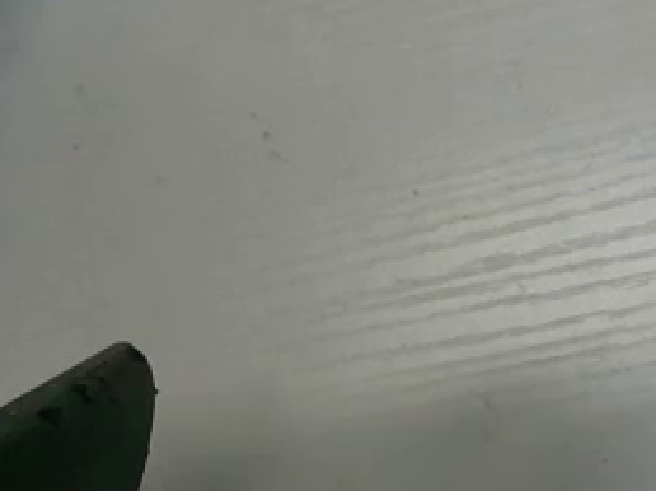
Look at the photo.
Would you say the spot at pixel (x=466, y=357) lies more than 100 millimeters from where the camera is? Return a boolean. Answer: true
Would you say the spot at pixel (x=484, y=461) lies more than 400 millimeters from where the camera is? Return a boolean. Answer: false
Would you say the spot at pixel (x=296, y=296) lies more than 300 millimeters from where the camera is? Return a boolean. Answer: false
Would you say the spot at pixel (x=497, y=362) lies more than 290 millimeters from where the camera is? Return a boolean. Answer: false
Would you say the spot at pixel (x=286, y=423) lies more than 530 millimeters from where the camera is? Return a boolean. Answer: false
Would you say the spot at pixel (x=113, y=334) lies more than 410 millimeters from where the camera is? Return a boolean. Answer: false
